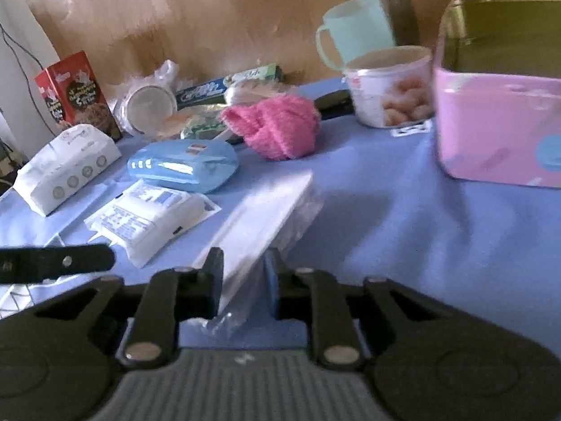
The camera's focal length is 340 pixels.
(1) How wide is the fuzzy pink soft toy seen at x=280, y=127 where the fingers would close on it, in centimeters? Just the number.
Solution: 6.8
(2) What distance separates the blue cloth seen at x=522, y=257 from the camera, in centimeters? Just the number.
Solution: 11.6
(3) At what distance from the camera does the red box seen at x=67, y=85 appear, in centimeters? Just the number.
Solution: 51.5
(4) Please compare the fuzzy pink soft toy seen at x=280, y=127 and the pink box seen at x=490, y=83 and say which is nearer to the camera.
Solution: pink box
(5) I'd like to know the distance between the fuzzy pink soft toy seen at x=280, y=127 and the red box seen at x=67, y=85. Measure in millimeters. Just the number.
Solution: 434
